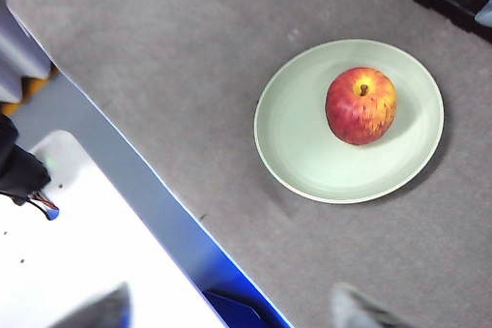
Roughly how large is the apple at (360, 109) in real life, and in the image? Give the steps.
Physical span ≈ 7.8 cm
Edge pixels: (357, 144), (364, 66)
Span in pixels = √((364 − 357)² + (144 − 66)²) = 78 px
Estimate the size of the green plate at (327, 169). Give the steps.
Physical span ≈ 19.9 cm
Edge pixels: (254, 121), (443, 121)
Span in pixels = 443 − 254 = 189 px
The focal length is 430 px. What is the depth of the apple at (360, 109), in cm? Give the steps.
Distance from the camera = focal length × physical span / span in pixels = 430 × 7.8 / 78 = 43.0 cm
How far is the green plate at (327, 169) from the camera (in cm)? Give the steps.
Distance from the camera = focal length × physical span / span in pixels = 430 × 19.9 / 189 = 45.3 cm
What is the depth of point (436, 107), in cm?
45.9
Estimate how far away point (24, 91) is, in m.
1.655
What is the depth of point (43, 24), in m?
0.669
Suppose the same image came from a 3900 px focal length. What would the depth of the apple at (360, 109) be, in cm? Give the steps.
Distance from the camera = focal length × physical span / span in pixels = 3900 × 7.8 / 78 = 390.0 cm
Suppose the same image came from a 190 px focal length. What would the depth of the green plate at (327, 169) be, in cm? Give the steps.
Distance from the camera = focal length × physical span / span in pixels = 190 × 19.9 / 189 = 20.0 cm
